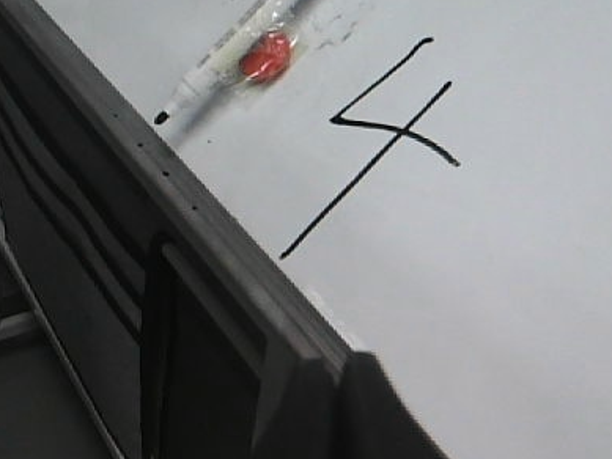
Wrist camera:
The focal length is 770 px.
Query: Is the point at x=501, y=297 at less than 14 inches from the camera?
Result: yes
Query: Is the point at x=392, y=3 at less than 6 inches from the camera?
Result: no
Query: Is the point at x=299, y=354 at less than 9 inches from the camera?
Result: no
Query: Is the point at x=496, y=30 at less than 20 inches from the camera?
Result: yes
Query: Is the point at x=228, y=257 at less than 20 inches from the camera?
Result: yes
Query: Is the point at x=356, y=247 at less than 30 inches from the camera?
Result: yes
